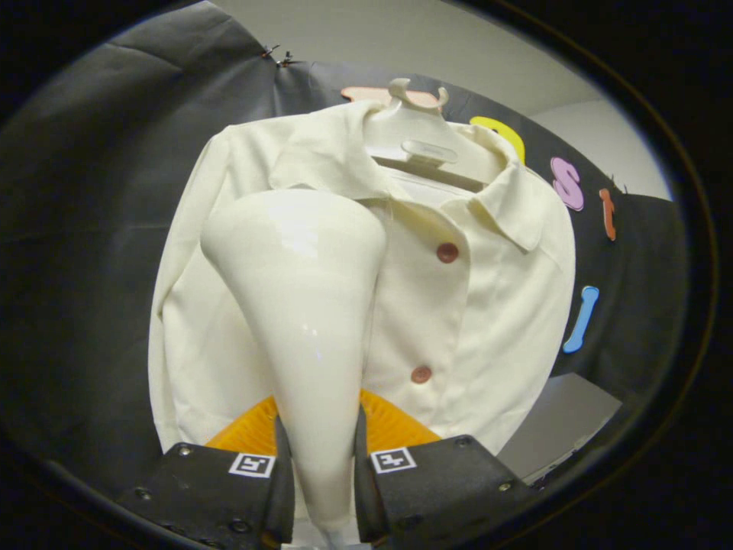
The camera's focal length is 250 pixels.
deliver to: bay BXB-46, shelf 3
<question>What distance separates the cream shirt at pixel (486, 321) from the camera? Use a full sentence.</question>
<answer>Along the camera's viewing axis, the cream shirt at pixel (486, 321) is 19.5 centimetres out.</answer>
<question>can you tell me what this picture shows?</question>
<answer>a gripper is holding a smooth white flared object in front of a cream button-up top on a hanger, with a dark backdrop and some colorful letter shapes behind it.</answer>
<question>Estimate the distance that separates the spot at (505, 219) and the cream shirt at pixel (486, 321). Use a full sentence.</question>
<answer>A string stretched from the spot at (505, 219) to the cream shirt at pixel (486, 321) would measure 10.2 centimetres.</answer>
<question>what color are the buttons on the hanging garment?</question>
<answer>the buttons are reddish brown.</answer>
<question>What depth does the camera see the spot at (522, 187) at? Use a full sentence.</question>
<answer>In camera coordinates, the spot at (522, 187) has a depth of 19.4 centimetres.</answer>
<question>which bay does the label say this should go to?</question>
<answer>bay BXB-46</answer>
